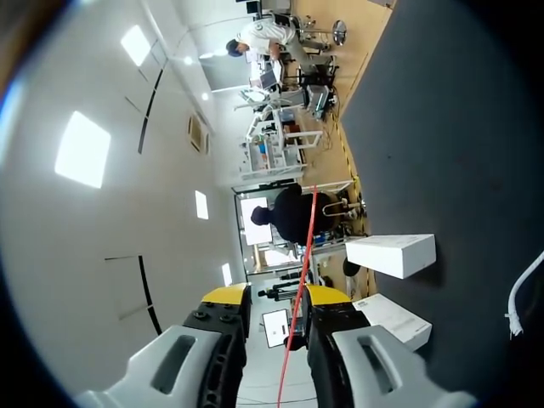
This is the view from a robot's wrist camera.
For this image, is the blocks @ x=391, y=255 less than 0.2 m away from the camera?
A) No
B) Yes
A) No
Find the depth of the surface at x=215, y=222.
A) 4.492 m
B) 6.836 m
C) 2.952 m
A) 4.492 m
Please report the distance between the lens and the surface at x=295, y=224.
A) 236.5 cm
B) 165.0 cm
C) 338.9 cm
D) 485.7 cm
B) 165.0 cm
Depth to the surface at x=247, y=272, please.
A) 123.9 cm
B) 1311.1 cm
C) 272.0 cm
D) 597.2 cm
D) 597.2 cm
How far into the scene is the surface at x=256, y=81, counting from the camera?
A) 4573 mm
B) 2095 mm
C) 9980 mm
A) 4573 mm
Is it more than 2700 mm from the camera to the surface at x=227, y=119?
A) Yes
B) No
A) Yes
